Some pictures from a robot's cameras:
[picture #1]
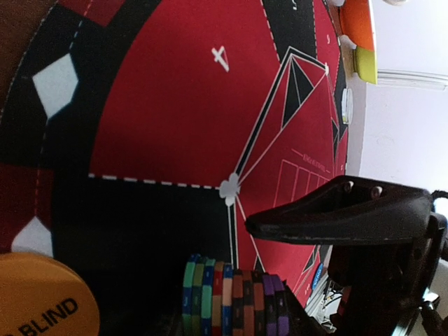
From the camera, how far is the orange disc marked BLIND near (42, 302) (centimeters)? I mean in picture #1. about 4.5 centimeters
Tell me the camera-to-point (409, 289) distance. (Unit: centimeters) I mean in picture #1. about 8.9 centimeters
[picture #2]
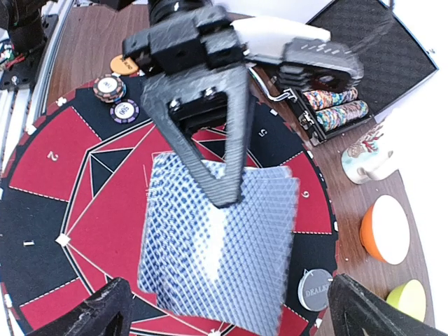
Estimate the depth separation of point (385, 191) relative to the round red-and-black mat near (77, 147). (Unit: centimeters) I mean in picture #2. about 17.7 centimeters
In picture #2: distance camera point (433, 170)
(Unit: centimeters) about 40.7 centimeters
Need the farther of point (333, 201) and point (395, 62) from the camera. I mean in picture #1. point (395, 62)
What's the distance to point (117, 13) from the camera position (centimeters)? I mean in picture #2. about 38.0 centimeters
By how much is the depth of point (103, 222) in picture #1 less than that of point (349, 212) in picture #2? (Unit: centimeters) 30.8 centimeters
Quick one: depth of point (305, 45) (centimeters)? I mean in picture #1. about 17.5 centimeters
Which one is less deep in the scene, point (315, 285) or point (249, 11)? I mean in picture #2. point (315, 285)
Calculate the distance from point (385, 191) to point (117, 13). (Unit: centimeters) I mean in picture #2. about 67.6 centimeters
